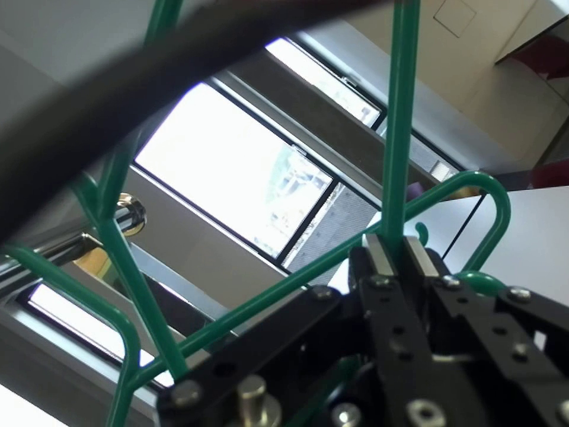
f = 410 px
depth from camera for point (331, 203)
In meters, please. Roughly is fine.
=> 3.6m.
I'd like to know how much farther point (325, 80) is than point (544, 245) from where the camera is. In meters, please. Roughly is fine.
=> 2.4m.
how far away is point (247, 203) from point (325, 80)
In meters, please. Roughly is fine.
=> 1.3m.
